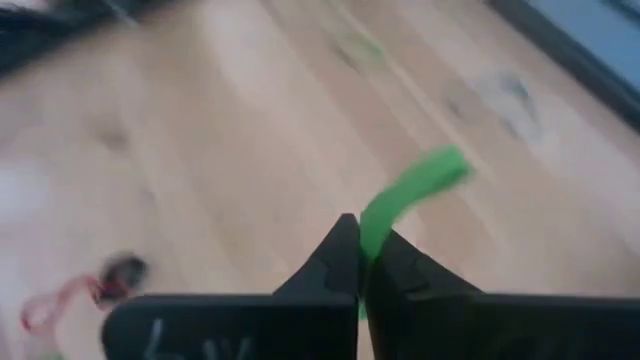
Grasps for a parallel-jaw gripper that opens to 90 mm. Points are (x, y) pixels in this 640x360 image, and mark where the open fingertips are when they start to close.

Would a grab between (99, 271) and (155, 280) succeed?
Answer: Yes

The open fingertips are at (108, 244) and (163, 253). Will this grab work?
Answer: No

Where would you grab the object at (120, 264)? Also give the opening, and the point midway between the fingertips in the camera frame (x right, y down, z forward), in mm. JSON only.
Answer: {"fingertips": [[95, 275], [154, 287]], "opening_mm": 69, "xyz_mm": [-200, 105, 331]}

